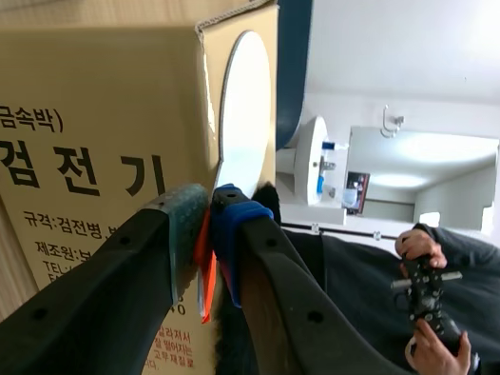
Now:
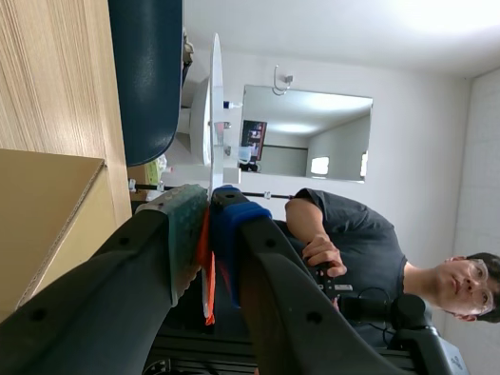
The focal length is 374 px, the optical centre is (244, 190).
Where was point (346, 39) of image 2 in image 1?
[466, 76]
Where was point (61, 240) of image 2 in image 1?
[242, 15]
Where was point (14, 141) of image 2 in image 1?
hidden
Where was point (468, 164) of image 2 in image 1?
out of view
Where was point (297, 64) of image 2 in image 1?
[408, 105]
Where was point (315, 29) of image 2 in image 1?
[430, 67]
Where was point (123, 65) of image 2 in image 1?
hidden
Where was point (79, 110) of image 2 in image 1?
hidden
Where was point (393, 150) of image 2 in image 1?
out of view
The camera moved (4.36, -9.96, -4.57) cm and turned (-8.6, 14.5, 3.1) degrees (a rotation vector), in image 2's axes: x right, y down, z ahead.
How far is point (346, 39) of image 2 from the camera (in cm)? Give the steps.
Match in image 1: (466, 76)
Lens distortion: small
Corrected for the turn = (466, 76) rotated by (8.6, -14.5, -3.1) degrees = (354, 18)
Disparity in y = 18 - 39 = -21 px
Pixels from centre = 18 - 190 = -172 px
Depth = (focal length · move down - pixels from centre · move ahead) / disparity = (374 · (-9.96) - (-172) · (-4.57)) / (-21) = (-3725.04 - 786.04) / (-21) = -4511.08 / (-21) = 214.8 cm
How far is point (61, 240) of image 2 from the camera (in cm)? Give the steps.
Match in image 1: (242, 15)
Lens distortion: small
Corrected for the turn = (242, 15) rotated by (8.6, -14.5, -3.1) degrees = (128, -65)
Disparity in y = -65 - 240 = -305 px
Pixels from centre = -65 - 190 = -255 px
Depth = (focal length · move down - pixels from centre · move ahead) / disparity = (374 · (-9.96) - (-255) · (-4.57)) / (-305) = (-3725.04 - 1165.35) / (-305) = -4890.39 / (-305) = 16.0 cm
